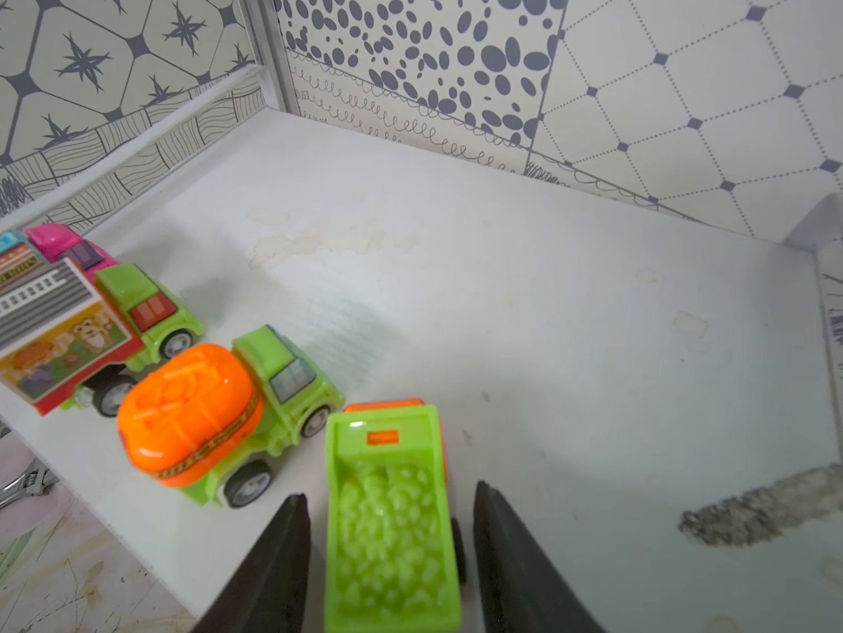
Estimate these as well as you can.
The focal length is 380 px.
The grey box truck at 48,328: how far in front of the fingers, along the direction the hand points?
(A) 2.2 centimeters
(B) 3.8 centimeters
-> A
If the jaws kept going straight ahead, would they pass within 3.1 centimeters of the orange mixer truck at 205,411?
(A) Yes
(B) No
-> B
Which is more near to the fingers, the green dump truck at 388,521 or the pink-and-blue car at 3,253?
(A) the pink-and-blue car
(B) the green dump truck
-> B
By how much, and which way, is the grey box truck at 48,328 off to the side of the gripper?
(A) right: 9.1 centimeters
(B) left: 9.1 centimeters
-> B
